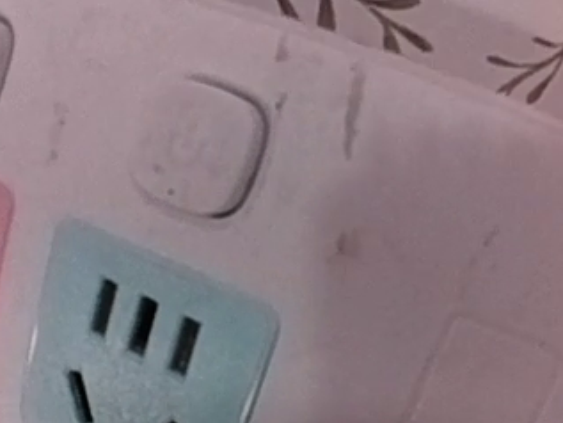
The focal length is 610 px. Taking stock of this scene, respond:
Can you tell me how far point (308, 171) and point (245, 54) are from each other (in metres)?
0.016

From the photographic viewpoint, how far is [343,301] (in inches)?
2.67

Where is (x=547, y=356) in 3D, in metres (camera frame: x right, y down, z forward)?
(0.030, 0.016, 0.062)

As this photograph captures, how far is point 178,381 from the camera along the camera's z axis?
75 millimetres

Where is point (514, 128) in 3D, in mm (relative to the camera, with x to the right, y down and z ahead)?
(25, -9, 62)

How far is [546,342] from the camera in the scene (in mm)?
62

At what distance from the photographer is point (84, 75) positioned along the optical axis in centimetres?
7.6

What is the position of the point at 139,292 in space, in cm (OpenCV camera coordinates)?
(-1.8, 1.0, 7.5)

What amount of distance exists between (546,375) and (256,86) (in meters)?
0.047

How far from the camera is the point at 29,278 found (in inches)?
3.17

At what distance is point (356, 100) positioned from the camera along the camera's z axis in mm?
66

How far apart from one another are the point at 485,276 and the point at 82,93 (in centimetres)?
5.5

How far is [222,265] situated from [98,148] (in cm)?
2.3

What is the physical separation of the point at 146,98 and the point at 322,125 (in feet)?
0.074

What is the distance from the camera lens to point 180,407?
0.075m

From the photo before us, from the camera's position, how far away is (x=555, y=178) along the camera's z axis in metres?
0.061

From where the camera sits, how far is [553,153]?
0.200ft
